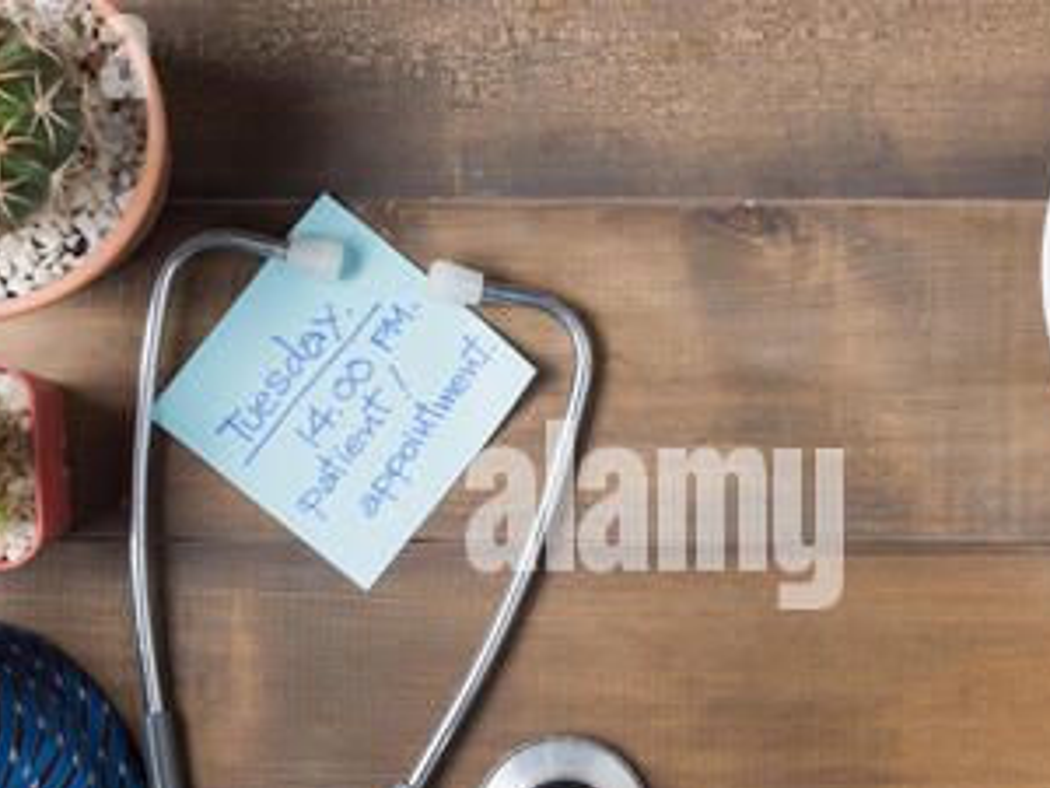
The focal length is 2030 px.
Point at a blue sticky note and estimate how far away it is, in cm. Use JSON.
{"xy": [344, 397], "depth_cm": 56.0}
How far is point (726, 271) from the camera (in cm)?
55.7
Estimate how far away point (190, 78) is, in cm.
55.8
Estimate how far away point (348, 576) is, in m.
0.561
